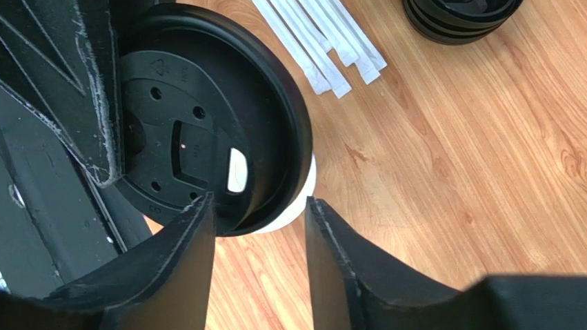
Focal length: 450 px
Query: distance camera the point at 249,212
Result: I'd say 151 mm.
Query: From where this photo was taken, how far away is the point at 157,83?
Result: That's 142 mm.
Query: Does the gap between the lens and the point at 360,94 exceed 600 mm? Write 1 for yes and 0 for no.
Result: 0
